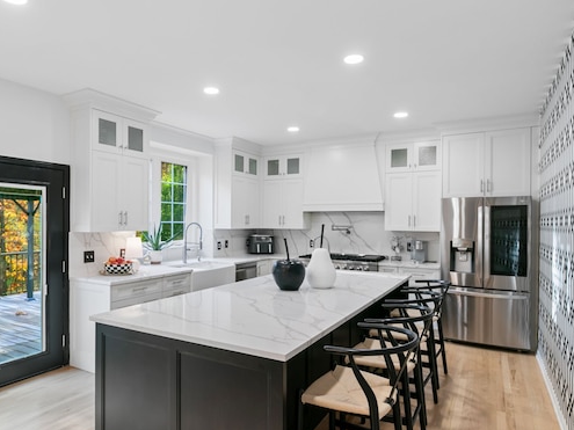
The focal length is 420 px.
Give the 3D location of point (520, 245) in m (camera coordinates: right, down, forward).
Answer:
(2.44, 0.32, 4.64)

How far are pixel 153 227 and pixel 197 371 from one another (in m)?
3.58

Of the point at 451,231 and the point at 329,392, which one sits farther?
the point at 451,231

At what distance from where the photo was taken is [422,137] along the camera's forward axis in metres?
5.52

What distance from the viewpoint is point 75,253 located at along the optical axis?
3.93m

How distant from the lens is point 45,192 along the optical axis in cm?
371

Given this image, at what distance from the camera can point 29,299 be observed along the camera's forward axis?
11.8 feet

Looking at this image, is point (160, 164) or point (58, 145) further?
point (160, 164)

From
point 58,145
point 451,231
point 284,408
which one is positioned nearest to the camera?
point 284,408

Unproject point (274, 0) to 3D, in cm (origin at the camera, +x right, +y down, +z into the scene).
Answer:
(-7, -115, 231)

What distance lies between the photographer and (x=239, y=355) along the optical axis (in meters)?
1.85

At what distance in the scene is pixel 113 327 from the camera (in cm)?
222

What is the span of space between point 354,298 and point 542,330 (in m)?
2.48

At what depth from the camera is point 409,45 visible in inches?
115

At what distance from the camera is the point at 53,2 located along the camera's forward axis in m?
2.25

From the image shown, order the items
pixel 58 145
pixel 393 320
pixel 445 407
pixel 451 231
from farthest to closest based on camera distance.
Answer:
pixel 451 231 → pixel 58 145 → pixel 445 407 → pixel 393 320

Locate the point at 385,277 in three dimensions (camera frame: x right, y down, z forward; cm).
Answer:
(90, 58, 397)

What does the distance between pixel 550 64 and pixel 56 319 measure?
182 inches

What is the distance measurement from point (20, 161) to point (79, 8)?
1.76 m

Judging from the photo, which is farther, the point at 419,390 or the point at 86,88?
the point at 86,88

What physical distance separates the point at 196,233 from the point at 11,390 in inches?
123

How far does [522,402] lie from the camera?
3374mm

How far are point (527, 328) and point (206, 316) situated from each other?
3.83 meters
